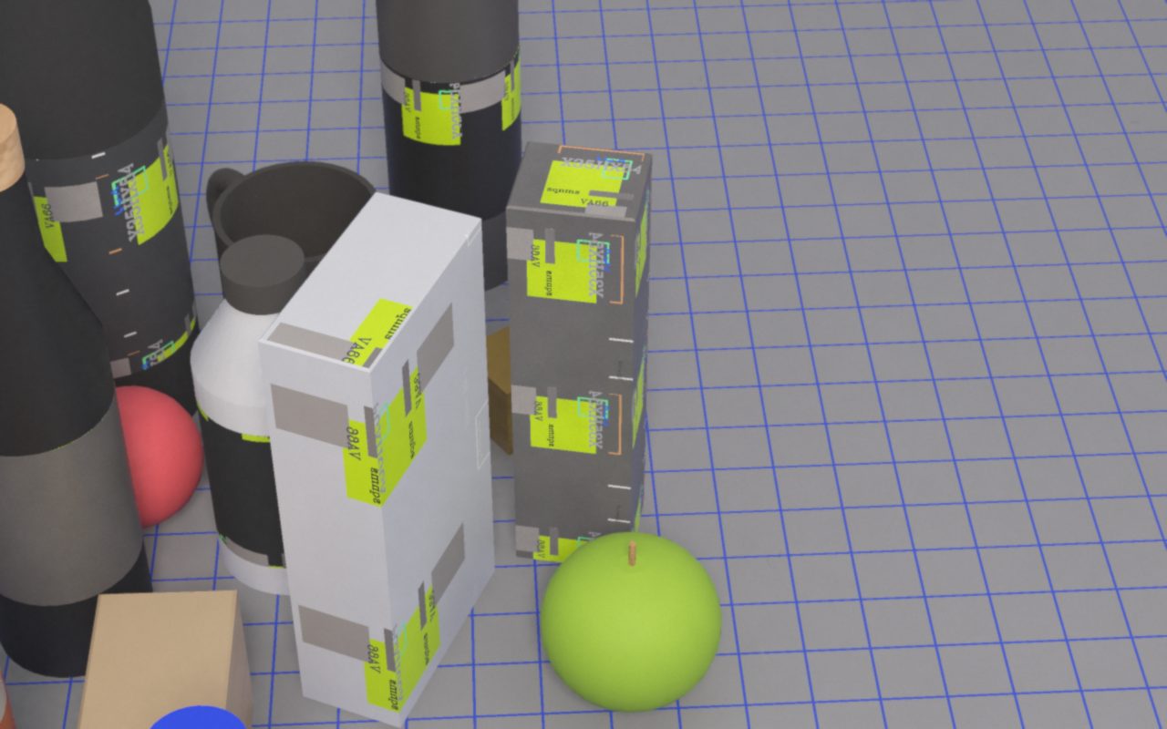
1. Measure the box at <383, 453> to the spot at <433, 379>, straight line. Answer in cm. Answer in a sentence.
The estimated distance from the spot at <433, 379> to the box at <383, 453> is 3.9 centimeters.
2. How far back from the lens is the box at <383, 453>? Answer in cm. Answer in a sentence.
The box at <383, 453> sits 73.2 centimeters from the camera.
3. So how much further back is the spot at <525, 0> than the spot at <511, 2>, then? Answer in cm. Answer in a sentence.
The extra depth of the spot at <525, 0> over the spot at <511, 2> is 26.2 centimeters.
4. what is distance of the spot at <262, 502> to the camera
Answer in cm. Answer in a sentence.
The spot at <262, 502> lies at roughly 83.7 centimeters from the camera.
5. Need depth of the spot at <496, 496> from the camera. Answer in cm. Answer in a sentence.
Along the camera's viewing axis, the spot at <496, 496> is 91.1 centimeters out.
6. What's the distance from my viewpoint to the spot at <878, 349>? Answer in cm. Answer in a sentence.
The camera's distance to the spot at <878, 349> comes out to 97.9 centimeters.
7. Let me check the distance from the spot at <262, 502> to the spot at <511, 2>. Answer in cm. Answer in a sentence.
Taking depth into account, the spot at <262, 502> and the spot at <511, 2> are 24.1 centimeters apart.
